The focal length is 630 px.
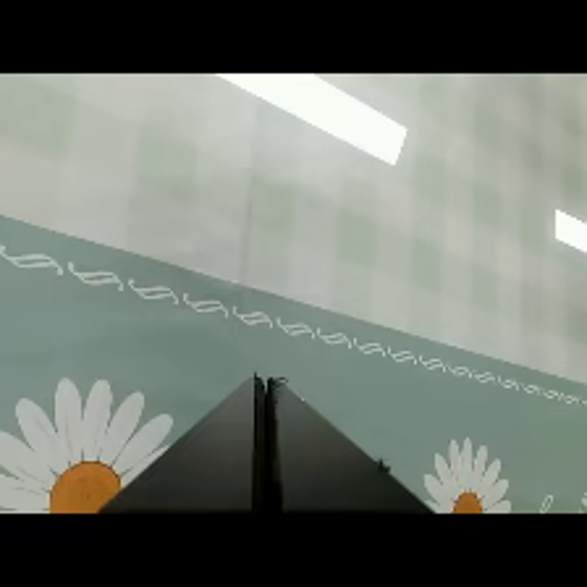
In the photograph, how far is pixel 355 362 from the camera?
0.441m

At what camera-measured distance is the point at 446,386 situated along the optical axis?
49.9 cm

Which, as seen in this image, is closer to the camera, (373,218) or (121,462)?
(121,462)

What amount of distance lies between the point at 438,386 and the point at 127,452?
26.3 cm

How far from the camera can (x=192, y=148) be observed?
382mm

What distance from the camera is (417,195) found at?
50.9 cm

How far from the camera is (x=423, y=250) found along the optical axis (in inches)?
19.84

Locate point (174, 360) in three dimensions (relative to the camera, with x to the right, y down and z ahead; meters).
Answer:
(-0.056, 0.032, 0.355)

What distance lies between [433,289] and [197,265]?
0.218 m

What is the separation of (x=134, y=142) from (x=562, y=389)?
46.4 centimetres

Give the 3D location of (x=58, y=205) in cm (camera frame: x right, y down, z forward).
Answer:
(-11.2, -5.1, 32.7)

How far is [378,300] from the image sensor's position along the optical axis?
46.5cm

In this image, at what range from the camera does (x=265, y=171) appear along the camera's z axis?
415 mm

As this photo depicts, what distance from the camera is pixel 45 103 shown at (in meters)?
0.330

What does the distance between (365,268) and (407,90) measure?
16.8 cm

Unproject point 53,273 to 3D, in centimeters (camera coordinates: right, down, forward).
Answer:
(-11.2, -1.5, 32.1)

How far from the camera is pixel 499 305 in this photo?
558mm

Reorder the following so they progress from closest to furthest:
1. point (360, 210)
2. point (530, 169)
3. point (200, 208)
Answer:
1. point (200, 208)
2. point (360, 210)
3. point (530, 169)

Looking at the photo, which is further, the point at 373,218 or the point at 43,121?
the point at 373,218

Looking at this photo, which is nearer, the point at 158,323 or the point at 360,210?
the point at 158,323

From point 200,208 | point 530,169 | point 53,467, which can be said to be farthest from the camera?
point 530,169

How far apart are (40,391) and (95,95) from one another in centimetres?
16.4

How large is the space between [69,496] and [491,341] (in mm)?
377
